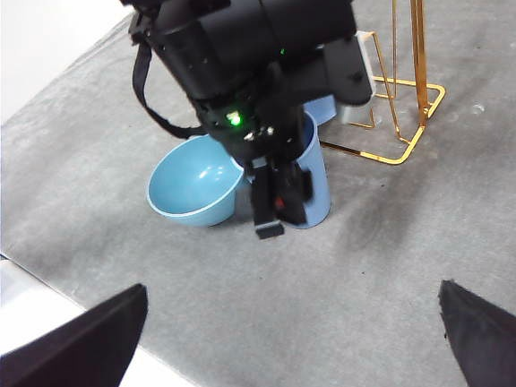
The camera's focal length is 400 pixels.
- the bowl near (193, 183) side relative to gripper (left/right): left
- the bowl near (193, 183) forward separation from the jaw tips along the tool axis: 359mm
